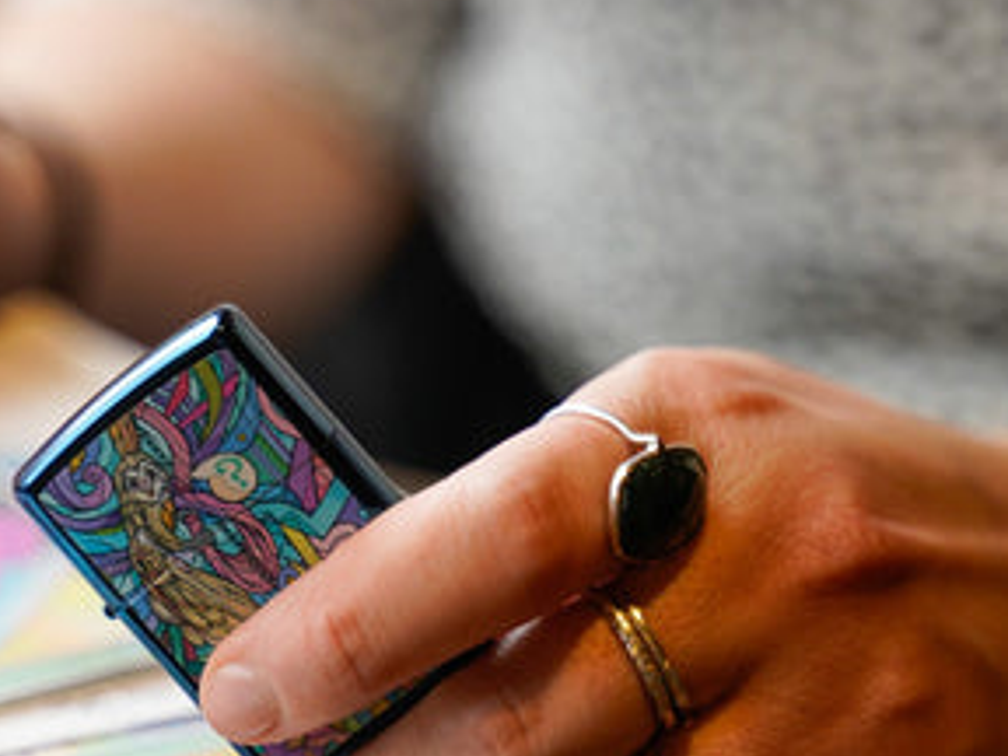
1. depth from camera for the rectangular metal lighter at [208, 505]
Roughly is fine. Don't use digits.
thirty-nine centimetres
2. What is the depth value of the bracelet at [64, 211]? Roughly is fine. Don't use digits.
seventy centimetres
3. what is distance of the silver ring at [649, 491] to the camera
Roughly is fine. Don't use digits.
thirty-nine centimetres
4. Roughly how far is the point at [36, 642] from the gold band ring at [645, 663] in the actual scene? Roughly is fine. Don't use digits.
twelve centimetres
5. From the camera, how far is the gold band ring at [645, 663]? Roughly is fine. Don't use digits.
thirty-nine centimetres
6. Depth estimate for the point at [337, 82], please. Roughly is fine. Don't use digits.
seventy-five centimetres
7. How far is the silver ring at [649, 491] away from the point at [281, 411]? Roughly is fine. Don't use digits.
five centimetres
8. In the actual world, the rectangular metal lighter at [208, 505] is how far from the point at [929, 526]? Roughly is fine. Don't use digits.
ten centimetres
